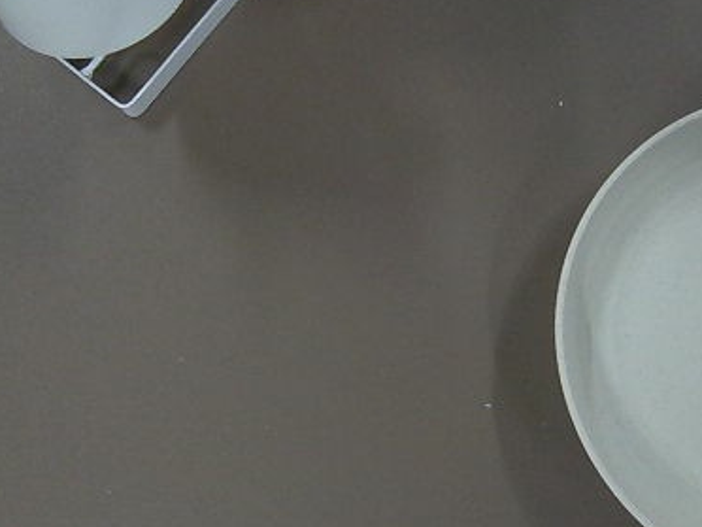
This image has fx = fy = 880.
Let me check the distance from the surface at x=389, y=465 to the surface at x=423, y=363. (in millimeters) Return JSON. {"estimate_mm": 44}
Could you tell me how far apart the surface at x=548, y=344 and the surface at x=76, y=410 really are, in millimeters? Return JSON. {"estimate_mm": 201}
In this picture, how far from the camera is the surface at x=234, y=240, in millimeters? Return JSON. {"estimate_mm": 382}
